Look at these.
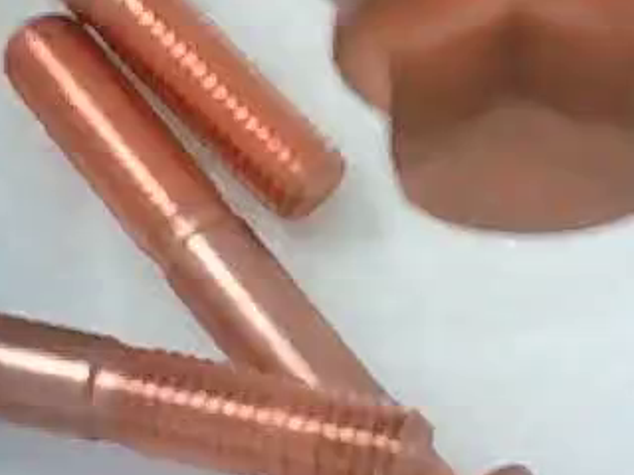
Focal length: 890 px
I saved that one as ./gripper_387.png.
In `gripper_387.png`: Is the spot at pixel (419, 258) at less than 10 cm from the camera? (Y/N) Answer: N
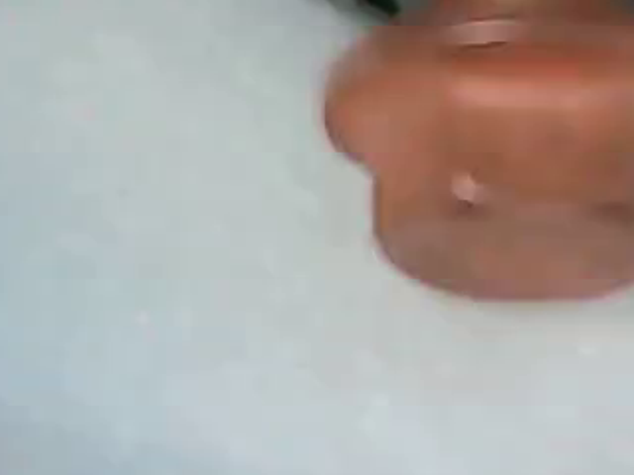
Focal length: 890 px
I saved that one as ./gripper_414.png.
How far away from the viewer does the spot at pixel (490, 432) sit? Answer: 14.6 cm
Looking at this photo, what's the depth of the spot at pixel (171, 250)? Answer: 13.7 cm
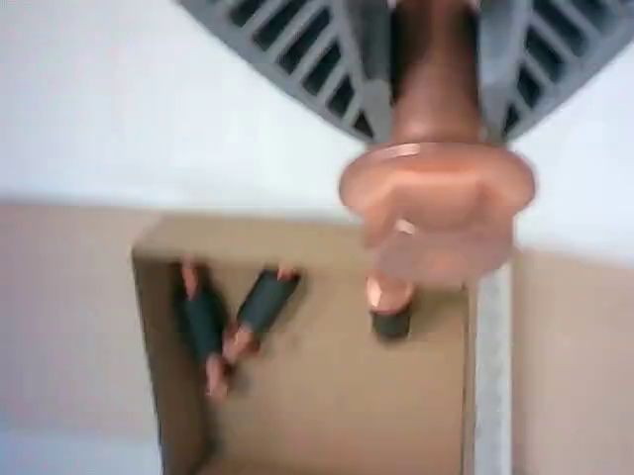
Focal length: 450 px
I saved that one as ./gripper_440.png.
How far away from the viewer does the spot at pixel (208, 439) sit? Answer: 33.8 cm
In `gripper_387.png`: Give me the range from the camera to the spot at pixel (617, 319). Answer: 21.9 cm
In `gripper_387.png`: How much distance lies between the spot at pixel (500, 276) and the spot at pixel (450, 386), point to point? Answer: 3.1 cm
